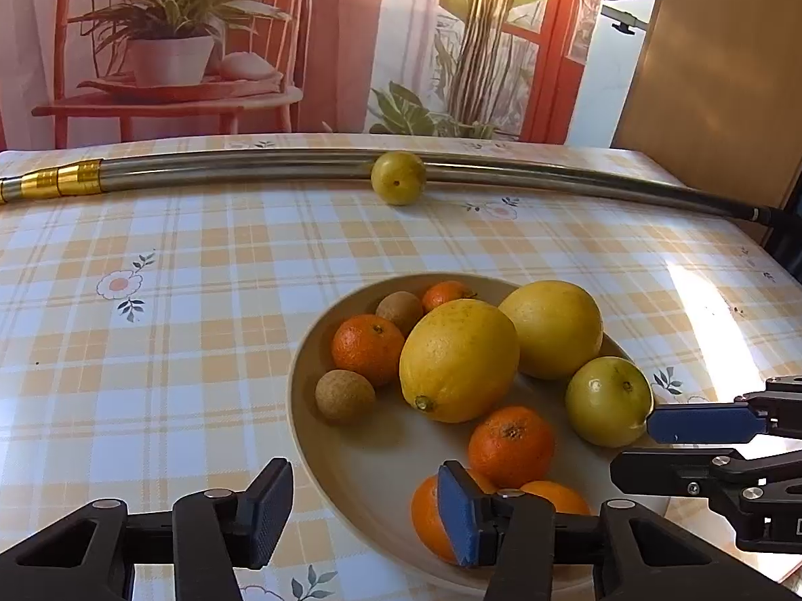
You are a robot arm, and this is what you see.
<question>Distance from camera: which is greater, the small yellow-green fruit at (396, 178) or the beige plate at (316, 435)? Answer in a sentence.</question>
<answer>Of the small yellow-green fruit at (396, 178) and the beige plate at (316, 435), the more distant from the viewpoint is the small yellow-green fruit.</answer>
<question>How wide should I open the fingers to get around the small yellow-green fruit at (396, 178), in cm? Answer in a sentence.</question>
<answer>The true width of the small yellow-green fruit at (396, 178) is 4.5 cm.</answer>
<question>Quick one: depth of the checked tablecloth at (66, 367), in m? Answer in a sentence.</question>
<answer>The range from the camera to the checked tablecloth at (66, 367) is 0.249 m.</answer>
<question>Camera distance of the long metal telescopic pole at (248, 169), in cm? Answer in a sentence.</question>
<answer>The depth of the long metal telescopic pole at (248, 169) is 40.5 cm.</answer>
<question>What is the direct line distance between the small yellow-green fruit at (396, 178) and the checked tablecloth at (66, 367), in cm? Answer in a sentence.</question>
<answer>The estimated distance from the checked tablecloth at (66, 367) to the small yellow-green fruit at (396, 178) is 27.9 cm.</answer>
